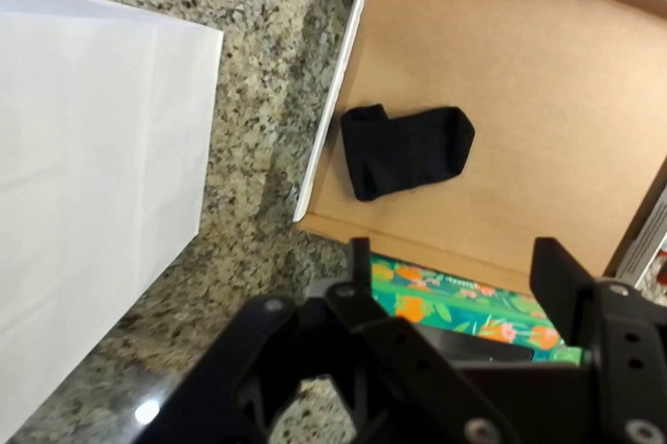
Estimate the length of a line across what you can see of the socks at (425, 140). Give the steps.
Real size ≈ 14.2 cm
Opposite edges: (345, 158), (474, 129)
Size in pixels = √((474 − 345)² + (158 − 129)²) = 132 px
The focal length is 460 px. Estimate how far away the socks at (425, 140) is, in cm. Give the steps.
Distance from the camera = focal length × real size / size in pixels = 460 × 14.2 / 132 = 49.5 cm
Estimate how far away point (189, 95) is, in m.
0.411
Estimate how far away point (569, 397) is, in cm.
8.8
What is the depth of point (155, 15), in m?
0.393
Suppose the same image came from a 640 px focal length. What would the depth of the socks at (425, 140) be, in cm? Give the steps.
Distance from the camera = focal length × real size / size in pixels = 640 × 14.2 / 132 = 68.8 cm
